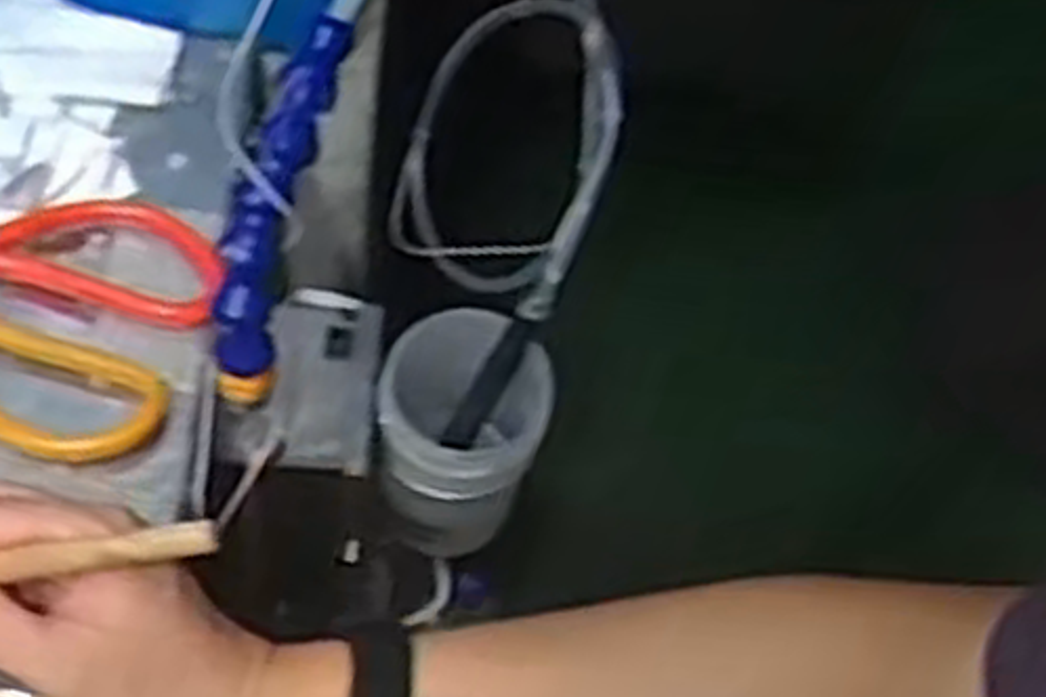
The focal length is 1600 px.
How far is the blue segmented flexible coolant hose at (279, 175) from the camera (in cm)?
60.7
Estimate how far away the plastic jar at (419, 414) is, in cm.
74.2
